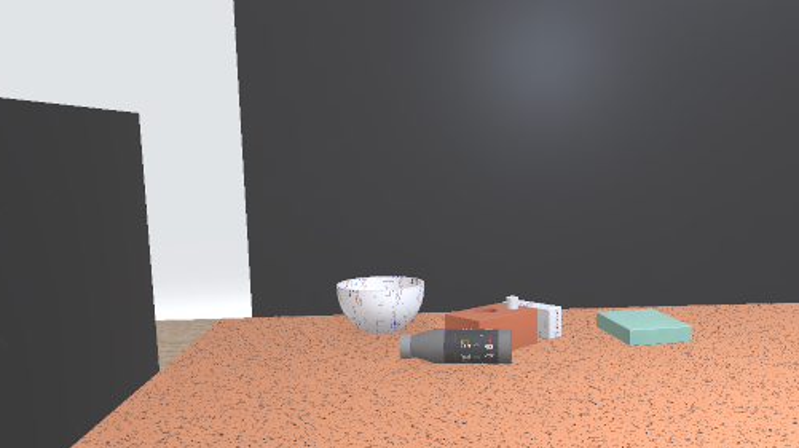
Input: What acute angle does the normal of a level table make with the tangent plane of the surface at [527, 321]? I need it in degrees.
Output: 1°
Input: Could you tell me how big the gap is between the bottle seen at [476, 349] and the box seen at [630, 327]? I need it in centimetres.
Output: 16.5cm
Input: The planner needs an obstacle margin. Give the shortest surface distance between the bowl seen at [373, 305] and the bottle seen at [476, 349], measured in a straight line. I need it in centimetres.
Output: 11.9cm
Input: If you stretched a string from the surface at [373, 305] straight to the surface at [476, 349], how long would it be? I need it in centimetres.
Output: 20.8cm
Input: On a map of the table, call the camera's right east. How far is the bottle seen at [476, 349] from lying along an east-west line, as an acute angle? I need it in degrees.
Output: 10°
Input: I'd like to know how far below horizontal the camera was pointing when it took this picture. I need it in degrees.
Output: 5°
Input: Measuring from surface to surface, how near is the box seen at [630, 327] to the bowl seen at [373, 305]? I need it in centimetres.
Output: 25.1cm
